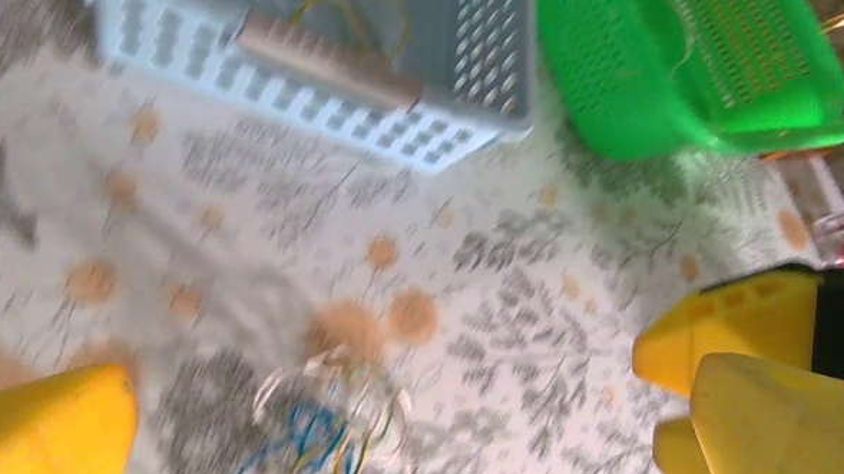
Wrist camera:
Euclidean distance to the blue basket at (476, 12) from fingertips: 31 cm
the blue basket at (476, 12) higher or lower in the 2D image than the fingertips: Higher
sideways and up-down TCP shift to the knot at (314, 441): Left: 4 cm / down: 14 cm
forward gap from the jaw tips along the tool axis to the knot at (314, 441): 10 cm
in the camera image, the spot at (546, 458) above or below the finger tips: Below
